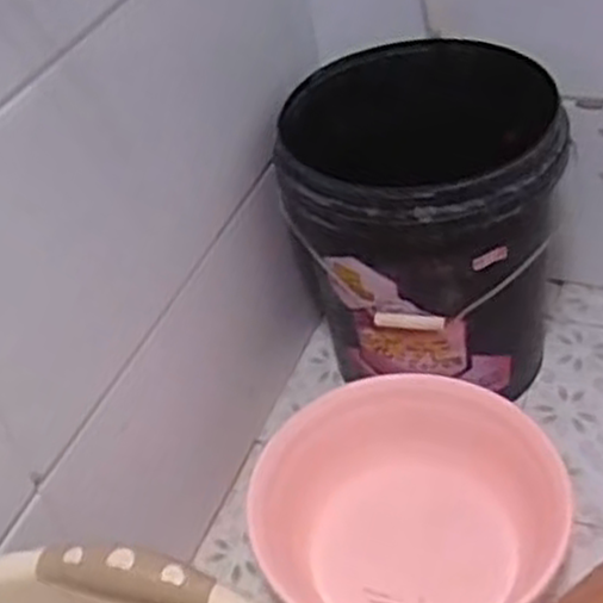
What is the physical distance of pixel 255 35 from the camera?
4.641 feet

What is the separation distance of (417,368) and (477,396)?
8.0 cm

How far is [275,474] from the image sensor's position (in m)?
1.073

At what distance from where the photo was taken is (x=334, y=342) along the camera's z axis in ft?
4.215

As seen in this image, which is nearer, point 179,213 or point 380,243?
point 380,243

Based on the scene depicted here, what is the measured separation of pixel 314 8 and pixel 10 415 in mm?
739

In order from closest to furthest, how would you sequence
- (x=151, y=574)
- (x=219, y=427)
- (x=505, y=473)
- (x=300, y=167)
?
(x=151, y=574), (x=300, y=167), (x=505, y=473), (x=219, y=427)

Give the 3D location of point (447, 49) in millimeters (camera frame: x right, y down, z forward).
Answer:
(175, -301, 1104)

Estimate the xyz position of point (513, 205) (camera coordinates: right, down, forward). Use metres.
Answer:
(0.210, -0.096, 0.931)

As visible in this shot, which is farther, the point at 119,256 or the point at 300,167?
the point at 119,256

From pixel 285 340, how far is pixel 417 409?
0.789ft

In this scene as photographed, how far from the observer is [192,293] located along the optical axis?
45.69 inches

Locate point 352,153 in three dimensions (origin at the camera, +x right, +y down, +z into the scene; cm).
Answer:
(6.6, -19.4, 120.8)

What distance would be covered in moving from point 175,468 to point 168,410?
2.81 inches

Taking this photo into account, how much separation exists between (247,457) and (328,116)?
1.477 ft

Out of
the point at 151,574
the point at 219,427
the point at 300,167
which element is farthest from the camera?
the point at 219,427

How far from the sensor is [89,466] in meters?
1.084

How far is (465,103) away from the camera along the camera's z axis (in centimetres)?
113.7

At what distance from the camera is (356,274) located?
103.0cm

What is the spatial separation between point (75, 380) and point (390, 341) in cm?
36.5

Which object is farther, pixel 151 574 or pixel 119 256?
pixel 119 256

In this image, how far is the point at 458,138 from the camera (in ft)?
3.905

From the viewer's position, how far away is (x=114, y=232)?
1078 mm
